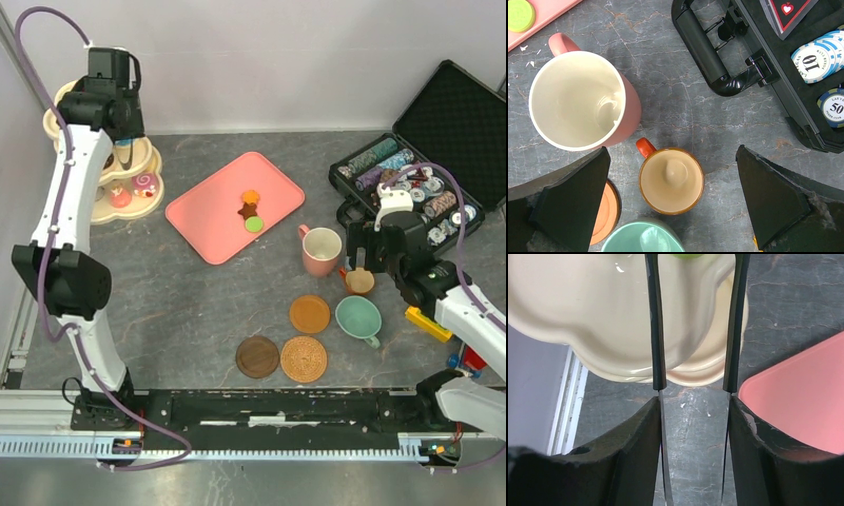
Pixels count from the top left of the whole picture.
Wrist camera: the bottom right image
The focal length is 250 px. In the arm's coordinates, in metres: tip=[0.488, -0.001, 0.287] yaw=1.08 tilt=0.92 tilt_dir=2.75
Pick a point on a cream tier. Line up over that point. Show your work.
Cream tier: at (566, 295)
Spot straight below the gripper: (717, 384)
Gap right in the picture ≈ -0.104 m
Gap up in the picture ≈ 0.078 m
Picture right, in the arm's axes = (cos(yaw), sin(yaw)) = (cos(1.08), sin(1.08)) = (0.471, 0.882)
Picture up, in the arm's axes = (-sin(yaw), cos(yaw)) = (-0.882, 0.471)
Move = gap right · picture right + gap up · picture up = -0.104 · (0.471, 0.882) + 0.078 · (-0.882, 0.471) = (-0.118, -0.055) m
Goal = tip + move = (0.488, -0.001) + (-0.118, -0.055) = (0.370, -0.056) m
Length of the move = √((-0.118)² + (-0.055)²) = 0.130 m
Lined up to begin with (within 0.02 m)? 0.130 ≥ 0.02, so no
